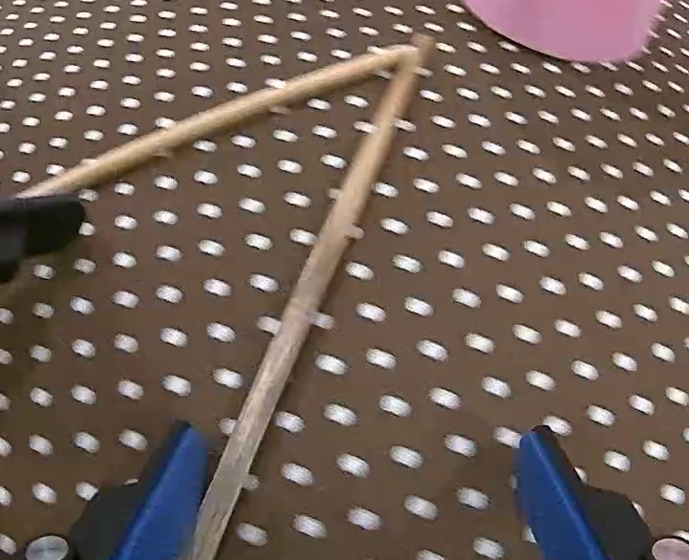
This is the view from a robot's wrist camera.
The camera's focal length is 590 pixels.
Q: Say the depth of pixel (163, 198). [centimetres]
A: Somewhere near 15.9cm.
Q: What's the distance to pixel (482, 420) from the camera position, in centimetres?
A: 13.0cm.
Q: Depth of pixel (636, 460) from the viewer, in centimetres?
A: 12.4cm or so.
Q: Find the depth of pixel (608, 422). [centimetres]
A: 13.0cm or so.
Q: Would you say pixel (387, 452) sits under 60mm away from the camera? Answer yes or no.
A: no
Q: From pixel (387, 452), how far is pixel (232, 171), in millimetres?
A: About 88mm, straight-line.
